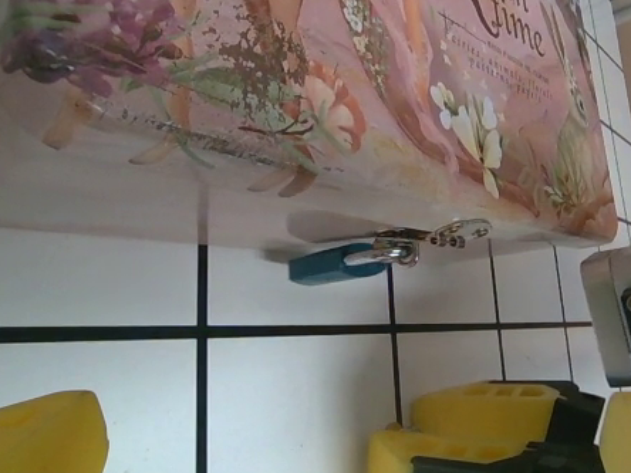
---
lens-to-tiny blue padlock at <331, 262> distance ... 18.5 cm.
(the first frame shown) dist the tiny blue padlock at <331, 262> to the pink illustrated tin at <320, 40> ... 8.8 cm.
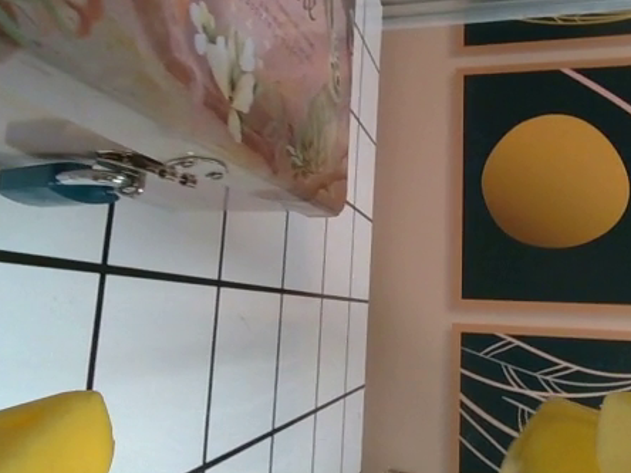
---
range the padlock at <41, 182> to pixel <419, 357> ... 62.7 cm.
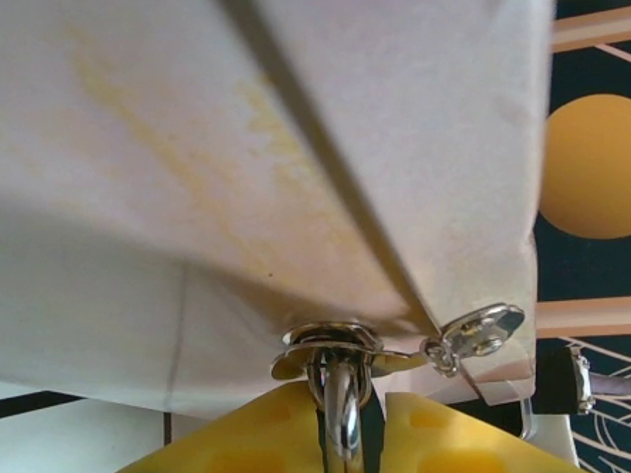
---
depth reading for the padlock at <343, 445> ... 7.2 cm.
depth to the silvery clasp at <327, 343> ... 7.7 cm.
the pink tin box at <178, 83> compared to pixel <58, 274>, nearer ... The pink tin box at <178, 83>.
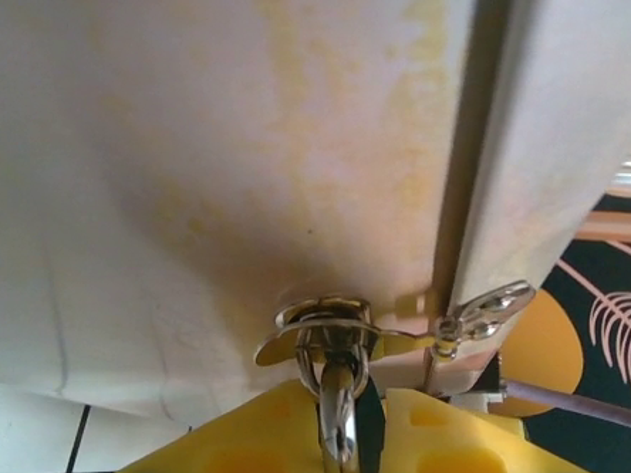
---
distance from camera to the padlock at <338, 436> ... 7.1 cm.
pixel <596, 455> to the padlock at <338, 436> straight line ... 70.9 cm.
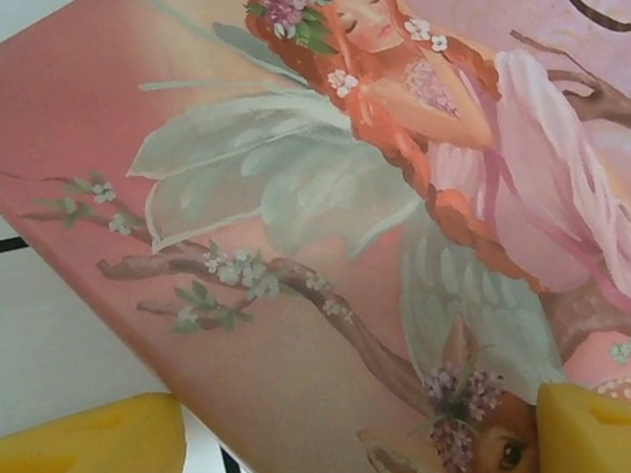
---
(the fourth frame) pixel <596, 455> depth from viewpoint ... 65.3 cm.
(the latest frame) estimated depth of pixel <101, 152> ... 9.6 cm.
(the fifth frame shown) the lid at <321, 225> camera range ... 9.6 cm.
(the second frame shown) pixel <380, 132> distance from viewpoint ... 77.9 cm.
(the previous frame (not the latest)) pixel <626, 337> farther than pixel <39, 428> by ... 51.5 cm.
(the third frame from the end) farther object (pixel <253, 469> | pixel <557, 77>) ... Pixel <557, 77>.
